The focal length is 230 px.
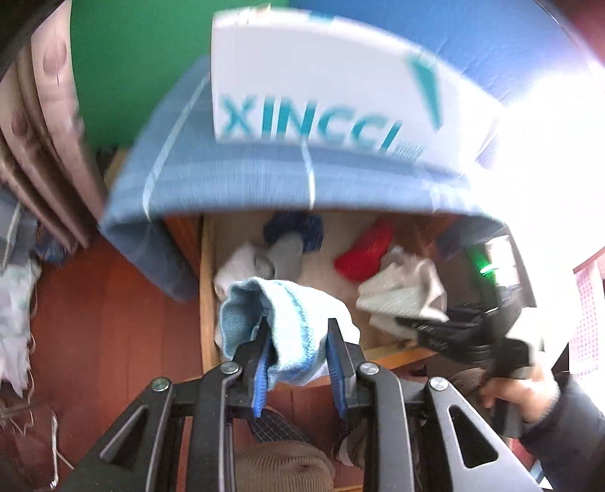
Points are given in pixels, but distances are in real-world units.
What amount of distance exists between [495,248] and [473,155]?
0.441ft

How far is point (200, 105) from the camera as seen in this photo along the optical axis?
214 mm

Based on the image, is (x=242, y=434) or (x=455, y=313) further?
(x=242, y=434)

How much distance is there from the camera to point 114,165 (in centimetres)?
46.2

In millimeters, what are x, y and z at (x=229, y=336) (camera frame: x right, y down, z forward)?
(-36, 40, 112)

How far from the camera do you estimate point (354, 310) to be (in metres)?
0.38

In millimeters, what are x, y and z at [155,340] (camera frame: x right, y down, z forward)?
(-393, 222, 523)

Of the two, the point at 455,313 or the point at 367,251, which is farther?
the point at 367,251

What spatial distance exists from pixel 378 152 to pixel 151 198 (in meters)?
0.21

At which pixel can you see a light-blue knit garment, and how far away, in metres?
(280, 326), 0.093 metres

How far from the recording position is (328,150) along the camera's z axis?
199 millimetres

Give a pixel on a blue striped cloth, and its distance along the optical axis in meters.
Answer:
(242,178), 0.163 meters

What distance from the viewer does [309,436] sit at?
0.49m

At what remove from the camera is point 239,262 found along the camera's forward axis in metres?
0.33

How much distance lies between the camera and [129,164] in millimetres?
158

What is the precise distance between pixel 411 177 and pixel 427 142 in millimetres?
47

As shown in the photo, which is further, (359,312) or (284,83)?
(359,312)

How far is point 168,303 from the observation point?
57.4 cm

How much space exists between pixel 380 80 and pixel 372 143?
72 millimetres
